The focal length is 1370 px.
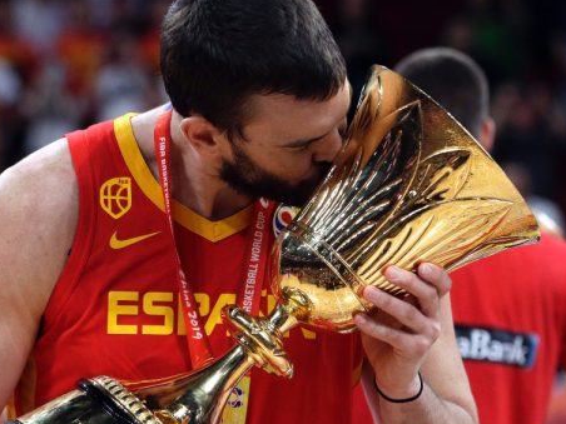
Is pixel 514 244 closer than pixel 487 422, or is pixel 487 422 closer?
pixel 514 244

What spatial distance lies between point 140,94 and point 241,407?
31.8 feet

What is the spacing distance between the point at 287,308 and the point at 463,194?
1.11 feet

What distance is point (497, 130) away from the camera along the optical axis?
11465mm

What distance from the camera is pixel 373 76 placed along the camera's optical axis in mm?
2293

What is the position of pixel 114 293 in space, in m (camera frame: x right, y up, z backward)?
(-0.29, -0.14, -2.39)

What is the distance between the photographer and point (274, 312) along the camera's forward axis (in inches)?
87.3

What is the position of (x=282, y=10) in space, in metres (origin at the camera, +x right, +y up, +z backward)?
(0.00, 0.33, -2.23)

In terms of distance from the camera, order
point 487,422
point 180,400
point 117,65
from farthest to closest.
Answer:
point 117,65 > point 487,422 > point 180,400

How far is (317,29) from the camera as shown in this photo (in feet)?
7.40

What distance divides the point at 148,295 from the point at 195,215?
0.18 metres

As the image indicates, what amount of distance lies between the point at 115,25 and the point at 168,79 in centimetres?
1086

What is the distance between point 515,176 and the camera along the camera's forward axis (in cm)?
1069

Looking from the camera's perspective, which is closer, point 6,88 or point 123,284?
point 123,284

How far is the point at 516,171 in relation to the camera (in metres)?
10.9

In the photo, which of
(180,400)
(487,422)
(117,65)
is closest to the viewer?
(180,400)

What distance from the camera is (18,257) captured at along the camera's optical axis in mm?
2314

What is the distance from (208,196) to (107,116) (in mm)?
9681

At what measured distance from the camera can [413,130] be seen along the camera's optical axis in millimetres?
2231

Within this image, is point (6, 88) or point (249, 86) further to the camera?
point (6, 88)

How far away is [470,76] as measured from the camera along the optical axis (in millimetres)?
3812

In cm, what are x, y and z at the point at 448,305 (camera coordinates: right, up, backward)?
(30, -17, -251)

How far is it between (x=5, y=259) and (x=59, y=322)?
152 mm
